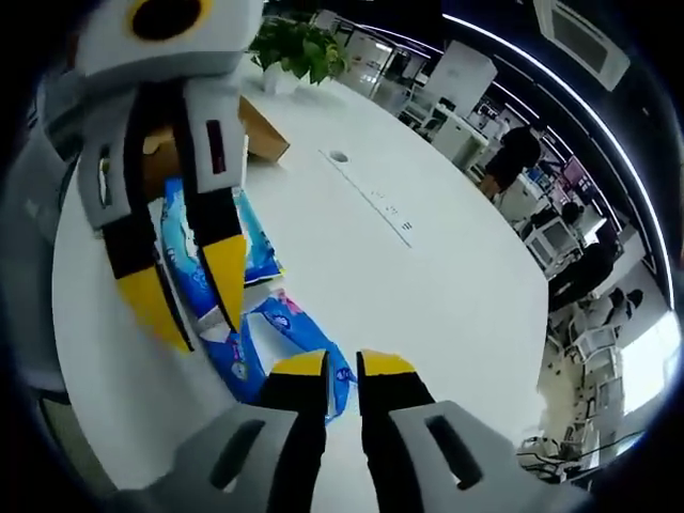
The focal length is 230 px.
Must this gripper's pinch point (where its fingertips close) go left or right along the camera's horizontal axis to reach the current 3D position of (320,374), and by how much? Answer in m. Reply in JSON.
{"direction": "left", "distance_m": 0.020}

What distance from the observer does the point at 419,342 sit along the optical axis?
0.272 m

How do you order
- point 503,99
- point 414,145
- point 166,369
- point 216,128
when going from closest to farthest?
point 216,128 → point 166,369 → point 414,145 → point 503,99

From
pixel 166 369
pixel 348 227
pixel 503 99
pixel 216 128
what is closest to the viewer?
pixel 216 128

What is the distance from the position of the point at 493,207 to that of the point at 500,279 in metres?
0.410

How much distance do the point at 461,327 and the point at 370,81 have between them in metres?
5.884

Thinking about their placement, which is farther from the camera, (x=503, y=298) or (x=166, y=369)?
(x=503, y=298)

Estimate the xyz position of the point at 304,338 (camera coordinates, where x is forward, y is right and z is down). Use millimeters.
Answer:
(173, -32, 70)

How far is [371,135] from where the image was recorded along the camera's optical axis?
0.629 m

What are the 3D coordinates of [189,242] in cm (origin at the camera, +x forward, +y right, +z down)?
(20.3, -16.5, -1.2)

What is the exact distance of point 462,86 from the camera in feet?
11.666

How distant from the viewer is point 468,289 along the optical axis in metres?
0.373

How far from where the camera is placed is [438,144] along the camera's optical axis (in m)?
2.592

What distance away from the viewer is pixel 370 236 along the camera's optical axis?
35.2cm

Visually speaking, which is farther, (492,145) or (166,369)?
(492,145)

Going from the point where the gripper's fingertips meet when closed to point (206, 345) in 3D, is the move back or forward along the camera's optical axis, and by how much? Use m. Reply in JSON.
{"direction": "forward", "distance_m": 0.038}

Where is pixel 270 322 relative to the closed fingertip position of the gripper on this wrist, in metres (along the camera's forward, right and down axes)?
(0.042, -0.069, 0.001)

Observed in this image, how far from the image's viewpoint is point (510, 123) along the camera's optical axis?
155.10 inches

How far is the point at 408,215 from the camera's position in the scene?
431 mm

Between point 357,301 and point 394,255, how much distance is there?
11.2 centimetres

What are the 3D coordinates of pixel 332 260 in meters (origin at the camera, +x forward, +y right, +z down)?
(0.300, -0.013, 0.010)

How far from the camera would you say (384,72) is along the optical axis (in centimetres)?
426.9

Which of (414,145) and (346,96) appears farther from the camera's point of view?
(346,96)

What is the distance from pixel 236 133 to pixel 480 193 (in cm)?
88.4

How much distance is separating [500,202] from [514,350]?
2.573m

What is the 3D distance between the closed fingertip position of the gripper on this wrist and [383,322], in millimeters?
153

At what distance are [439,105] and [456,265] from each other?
3.166 m
